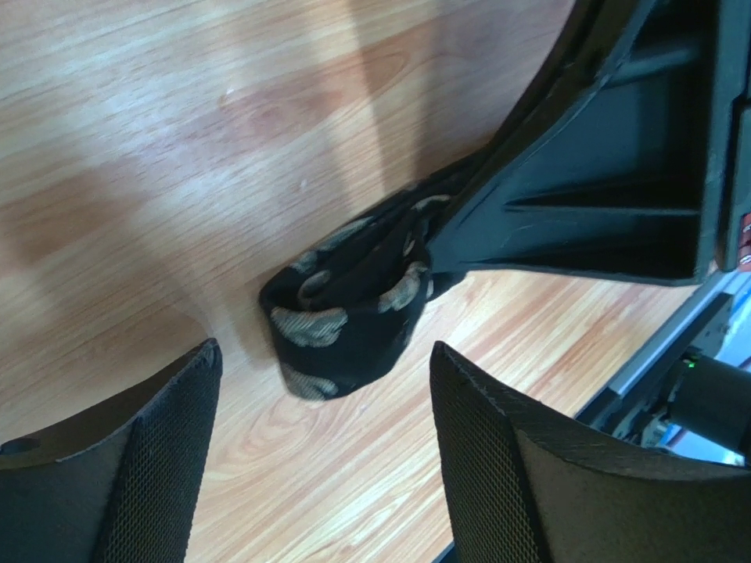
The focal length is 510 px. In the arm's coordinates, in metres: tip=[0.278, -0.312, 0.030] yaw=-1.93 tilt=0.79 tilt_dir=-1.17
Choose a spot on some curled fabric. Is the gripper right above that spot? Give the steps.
Curled fabric: pixel (344, 302)
Where the gripper would land: (322, 351)
Offset right in the image ≈ 0.010 m
Offset up in the image ≈ 0.012 m
Image right, in the arm's axes = (cos(yaw), sin(yaw)) = (cos(-1.93), sin(-1.93)) = (-0.352, -0.936)
Image up, in the arm's axes = (-sin(yaw), cos(yaw)) = (0.936, -0.352)
Move = offset right · image right + offset up · image up = 0.010 · (-0.352, -0.936) + 0.012 · (0.936, -0.352) = (0.008, -0.014) m
Goal = tip + move = (0.278, -0.312) + (0.008, -0.014) = (0.286, -0.326) m
Length of the move = √(0.008² + (-0.014)²) = 0.016 m
Lined up (within 0.02 m)? 0.016 < 0.02, so yes
